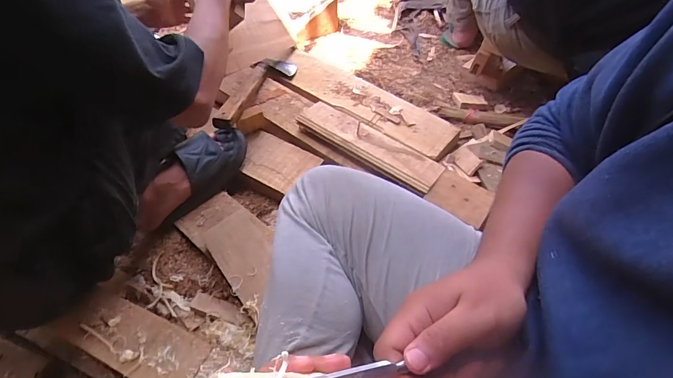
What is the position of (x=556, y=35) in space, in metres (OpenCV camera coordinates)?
(0.403, -0.282, 0.719)

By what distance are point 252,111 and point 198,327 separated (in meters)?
0.462

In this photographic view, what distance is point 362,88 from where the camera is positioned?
97.3 cm

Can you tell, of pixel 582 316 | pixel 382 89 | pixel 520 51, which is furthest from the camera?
pixel 382 89

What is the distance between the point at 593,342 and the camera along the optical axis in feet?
0.905

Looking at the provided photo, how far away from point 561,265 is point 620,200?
72mm

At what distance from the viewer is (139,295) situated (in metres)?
0.732

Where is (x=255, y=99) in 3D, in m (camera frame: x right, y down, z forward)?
(-0.191, -0.211, 0.926)

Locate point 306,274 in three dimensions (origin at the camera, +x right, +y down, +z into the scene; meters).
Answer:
(-0.041, 0.116, 0.534)

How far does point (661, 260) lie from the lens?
0.768 feet

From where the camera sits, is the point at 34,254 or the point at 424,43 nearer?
the point at 34,254

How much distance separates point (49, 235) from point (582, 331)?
0.648 m

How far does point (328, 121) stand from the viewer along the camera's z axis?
84.3cm

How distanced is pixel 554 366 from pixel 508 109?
80.4 cm

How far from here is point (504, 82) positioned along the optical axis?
100.8 centimetres

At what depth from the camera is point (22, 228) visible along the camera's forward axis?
0.539m

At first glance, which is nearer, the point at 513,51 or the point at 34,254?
the point at 34,254

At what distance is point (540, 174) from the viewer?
1.301 feet

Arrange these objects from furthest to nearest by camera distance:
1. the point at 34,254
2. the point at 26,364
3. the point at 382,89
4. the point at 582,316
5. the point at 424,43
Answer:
the point at 424,43
the point at 382,89
the point at 26,364
the point at 34,254
the point at 582,316

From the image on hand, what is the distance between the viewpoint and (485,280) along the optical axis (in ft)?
1.043

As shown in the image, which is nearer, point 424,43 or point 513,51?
point 513,51

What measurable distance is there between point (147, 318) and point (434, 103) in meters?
0.785

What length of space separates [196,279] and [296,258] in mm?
286
